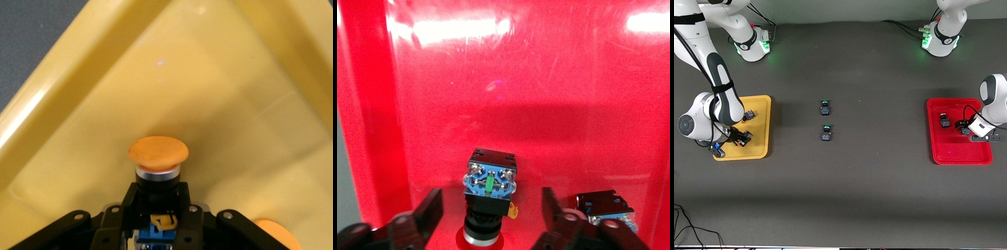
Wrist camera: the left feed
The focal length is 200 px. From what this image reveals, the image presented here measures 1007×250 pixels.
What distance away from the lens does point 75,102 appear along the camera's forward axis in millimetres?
131

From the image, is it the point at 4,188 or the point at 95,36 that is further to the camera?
the point at 4,188

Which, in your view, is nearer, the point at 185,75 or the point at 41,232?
the point at 41,232

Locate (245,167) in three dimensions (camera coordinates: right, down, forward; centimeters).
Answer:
(6.2, 3.3, 15.9)

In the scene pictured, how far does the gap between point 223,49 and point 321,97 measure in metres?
0.08

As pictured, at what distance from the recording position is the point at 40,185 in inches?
6.26

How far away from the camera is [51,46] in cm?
12.7

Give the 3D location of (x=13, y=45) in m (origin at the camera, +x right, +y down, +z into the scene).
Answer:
(-0.098, -0.051, 0.127)

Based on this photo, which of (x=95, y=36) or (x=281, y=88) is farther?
(x=281, y=88)

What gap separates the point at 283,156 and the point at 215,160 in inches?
2.15

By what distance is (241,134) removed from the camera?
0.15 m

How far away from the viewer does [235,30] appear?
12.5 centimetres

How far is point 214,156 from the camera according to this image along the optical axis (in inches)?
6.11

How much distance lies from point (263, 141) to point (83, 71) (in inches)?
5.21

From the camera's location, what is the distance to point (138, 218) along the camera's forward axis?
126 mm

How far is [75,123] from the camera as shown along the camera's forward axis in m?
0.14

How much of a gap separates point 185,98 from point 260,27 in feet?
0.21

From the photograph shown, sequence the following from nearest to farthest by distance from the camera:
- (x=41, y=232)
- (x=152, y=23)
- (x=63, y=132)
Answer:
(x=41, y=232)
(x=152, y=23)
(x=63, y=132)

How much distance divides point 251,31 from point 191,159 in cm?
9.7

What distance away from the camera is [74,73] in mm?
105

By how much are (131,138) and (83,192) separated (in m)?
0.06

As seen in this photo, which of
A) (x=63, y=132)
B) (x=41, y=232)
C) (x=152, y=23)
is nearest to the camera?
(x=41, y=232)

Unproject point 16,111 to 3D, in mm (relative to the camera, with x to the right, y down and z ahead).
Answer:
(-80, -7, 105)
